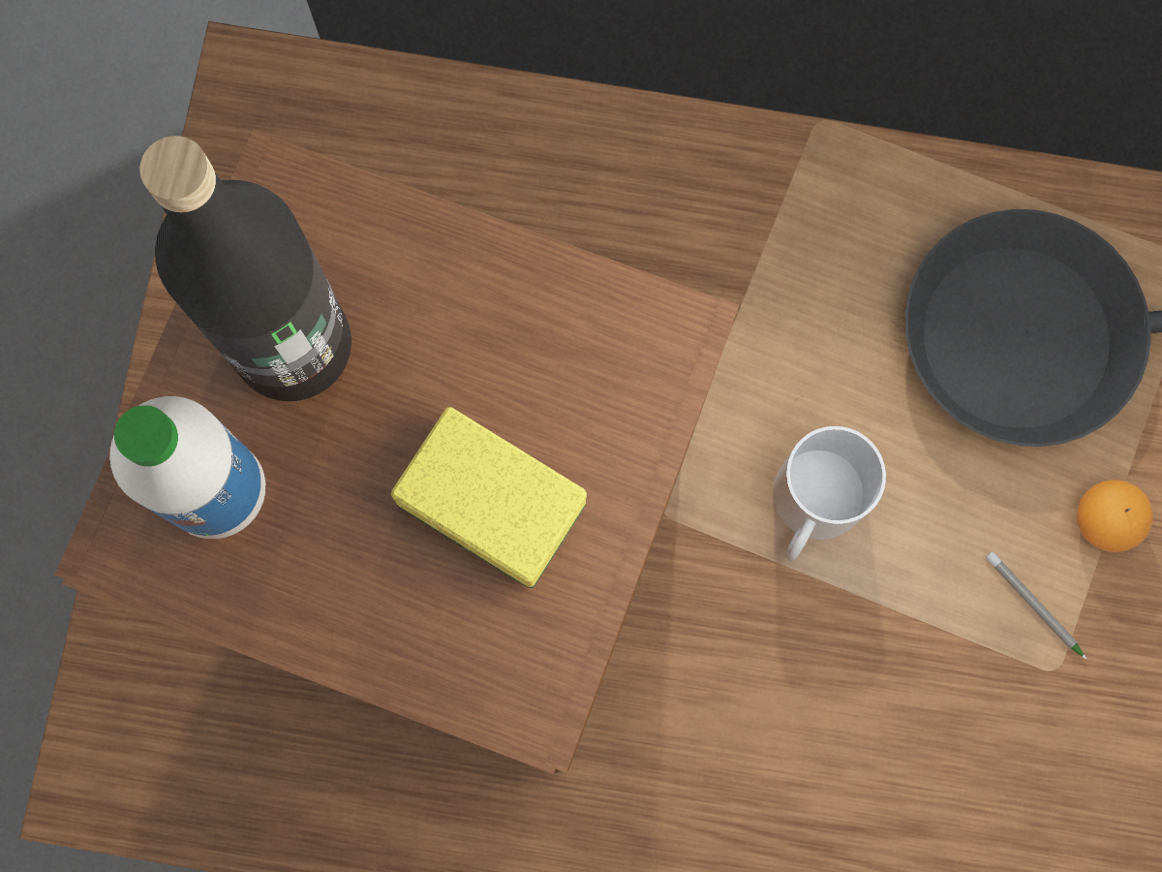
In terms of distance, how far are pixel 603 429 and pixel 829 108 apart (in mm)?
1289

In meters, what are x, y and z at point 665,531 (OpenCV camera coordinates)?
(0.083, 0.093, 1.555)

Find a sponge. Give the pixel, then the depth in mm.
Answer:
(489, 497), 946 mm

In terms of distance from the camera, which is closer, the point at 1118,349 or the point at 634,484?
the point at 634,484

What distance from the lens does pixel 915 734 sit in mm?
1517

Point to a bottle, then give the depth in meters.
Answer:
[187,467], 0.850 meters

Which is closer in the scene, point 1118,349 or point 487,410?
point 487,410

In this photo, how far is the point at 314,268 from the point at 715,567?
772 millimetres

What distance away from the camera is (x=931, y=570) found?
5.078 feet

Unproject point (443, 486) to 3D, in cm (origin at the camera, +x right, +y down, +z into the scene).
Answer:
(-8.1, 3.0, 94.7)

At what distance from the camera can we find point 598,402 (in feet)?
3.273

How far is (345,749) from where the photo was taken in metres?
1.512

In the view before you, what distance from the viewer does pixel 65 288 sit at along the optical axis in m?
2.242

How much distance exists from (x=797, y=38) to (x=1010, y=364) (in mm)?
600

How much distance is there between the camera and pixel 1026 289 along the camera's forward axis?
160.1cm

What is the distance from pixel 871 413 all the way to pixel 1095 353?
23.4 cm

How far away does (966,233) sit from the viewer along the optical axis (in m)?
1.581

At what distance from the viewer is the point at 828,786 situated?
1507 mm

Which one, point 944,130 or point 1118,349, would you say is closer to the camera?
point 1118,349
